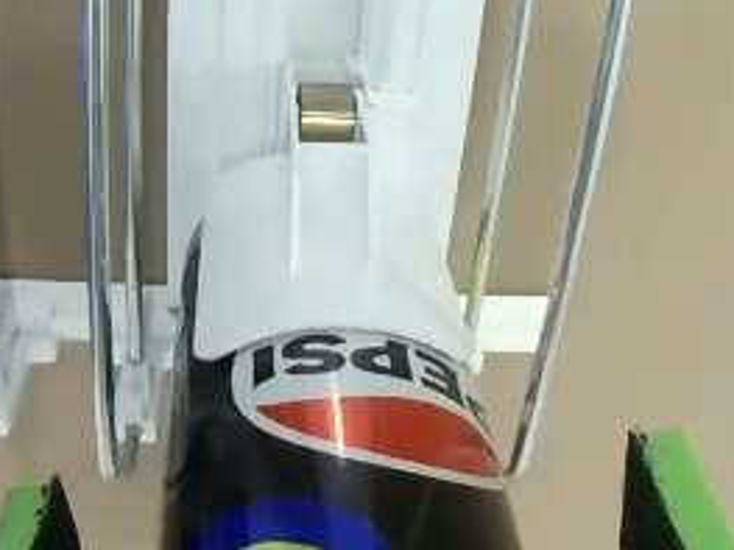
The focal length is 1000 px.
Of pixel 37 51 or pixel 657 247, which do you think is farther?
pixel 657 247

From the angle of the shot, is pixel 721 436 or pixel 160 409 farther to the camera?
pixel 721 436

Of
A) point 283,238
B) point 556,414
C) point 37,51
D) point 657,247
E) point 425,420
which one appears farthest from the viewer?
point 556,414

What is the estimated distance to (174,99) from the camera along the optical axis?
0.208 metres

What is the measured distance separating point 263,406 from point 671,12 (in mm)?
134

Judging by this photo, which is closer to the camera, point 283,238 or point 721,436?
point 283,238

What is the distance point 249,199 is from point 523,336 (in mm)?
91

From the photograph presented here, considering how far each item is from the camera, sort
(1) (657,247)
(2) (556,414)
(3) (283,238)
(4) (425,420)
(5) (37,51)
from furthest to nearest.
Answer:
(2) (556,414), (1) (657,247), (5) (37,51), (3) (283,238), (4) (425,420)

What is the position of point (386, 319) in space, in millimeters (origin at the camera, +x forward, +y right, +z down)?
(161, 3, 7)

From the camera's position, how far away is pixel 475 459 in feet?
0.482

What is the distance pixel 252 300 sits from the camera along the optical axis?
0.547 ft

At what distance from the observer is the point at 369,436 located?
14.0 centimetres

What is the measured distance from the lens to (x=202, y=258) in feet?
0.631

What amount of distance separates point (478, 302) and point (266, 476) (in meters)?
0.114

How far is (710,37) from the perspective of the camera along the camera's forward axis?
0.720 ft

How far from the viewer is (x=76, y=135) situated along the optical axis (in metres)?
0.215

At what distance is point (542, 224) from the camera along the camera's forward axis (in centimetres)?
24.2

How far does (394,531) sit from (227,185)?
102mm

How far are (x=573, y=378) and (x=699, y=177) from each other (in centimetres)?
6.5

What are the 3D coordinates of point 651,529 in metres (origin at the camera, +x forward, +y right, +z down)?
(0.130, 0.038, 0.035)

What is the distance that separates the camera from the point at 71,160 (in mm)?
218

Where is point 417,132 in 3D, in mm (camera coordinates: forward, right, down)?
(218, 11, -31)

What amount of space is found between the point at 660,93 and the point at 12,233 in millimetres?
155
